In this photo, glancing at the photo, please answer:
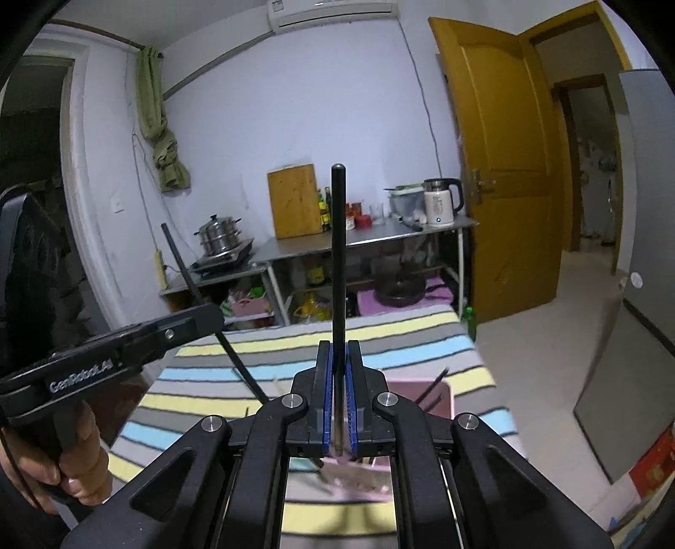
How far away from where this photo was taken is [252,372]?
465 mm

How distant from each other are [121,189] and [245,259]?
780mm

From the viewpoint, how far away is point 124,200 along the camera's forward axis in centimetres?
93.1

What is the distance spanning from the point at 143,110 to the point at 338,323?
64.89 inches

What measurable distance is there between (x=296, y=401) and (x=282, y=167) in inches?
56.17

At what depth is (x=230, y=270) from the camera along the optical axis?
1.143 meters

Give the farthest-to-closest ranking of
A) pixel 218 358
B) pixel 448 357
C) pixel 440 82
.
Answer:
pixel 440 82, pixel 218 358, pixel 448 357

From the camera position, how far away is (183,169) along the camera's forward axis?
49.48 inches

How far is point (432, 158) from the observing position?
4.124 ft

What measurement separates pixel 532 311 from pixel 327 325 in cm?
147.2

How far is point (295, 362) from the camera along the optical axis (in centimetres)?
47.0

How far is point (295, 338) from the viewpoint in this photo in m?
0.543

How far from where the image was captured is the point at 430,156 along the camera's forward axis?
125.6cm

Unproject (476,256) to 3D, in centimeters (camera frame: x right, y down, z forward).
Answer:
(71.7, -13.9, 116.6)

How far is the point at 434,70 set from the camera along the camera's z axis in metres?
1.030

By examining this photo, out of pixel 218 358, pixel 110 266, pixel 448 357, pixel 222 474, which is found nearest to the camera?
pixel 222 474

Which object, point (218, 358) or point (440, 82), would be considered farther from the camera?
point (440, 82)

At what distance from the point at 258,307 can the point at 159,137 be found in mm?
1184

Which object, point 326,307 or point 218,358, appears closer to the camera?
point 218,358

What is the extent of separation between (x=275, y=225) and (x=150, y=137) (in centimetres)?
94.9

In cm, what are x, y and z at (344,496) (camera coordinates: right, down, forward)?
(1.2, 24.2, 22.4)

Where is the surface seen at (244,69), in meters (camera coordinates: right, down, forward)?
(-0.511, -1.226, 1.043)
